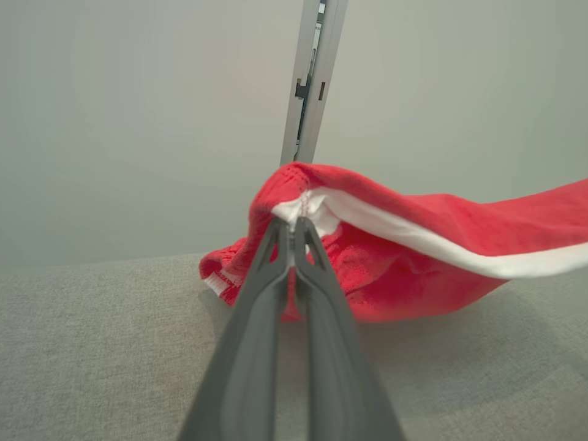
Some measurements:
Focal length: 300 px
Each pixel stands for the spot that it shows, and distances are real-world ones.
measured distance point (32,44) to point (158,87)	18.7 cm
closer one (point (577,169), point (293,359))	point (293,359)
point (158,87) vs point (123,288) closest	point (123,288)
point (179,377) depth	19.8 cm
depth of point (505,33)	64.2 cm
